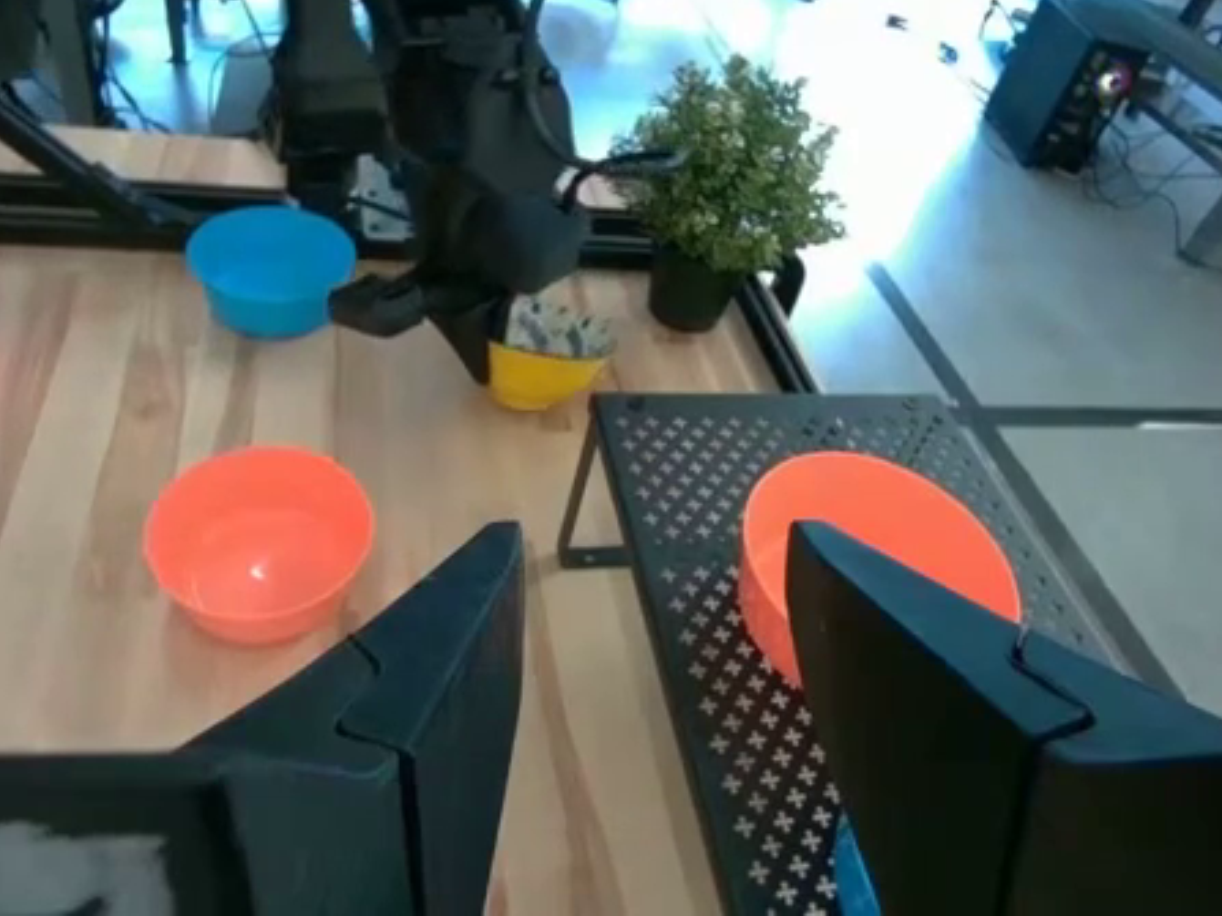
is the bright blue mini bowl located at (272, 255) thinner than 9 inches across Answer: Yes.
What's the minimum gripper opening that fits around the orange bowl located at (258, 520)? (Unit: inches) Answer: 4.4
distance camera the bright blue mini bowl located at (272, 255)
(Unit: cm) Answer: 69.4
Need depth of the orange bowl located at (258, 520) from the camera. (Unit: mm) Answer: 526
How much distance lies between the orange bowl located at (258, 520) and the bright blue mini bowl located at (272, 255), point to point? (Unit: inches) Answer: 10.1
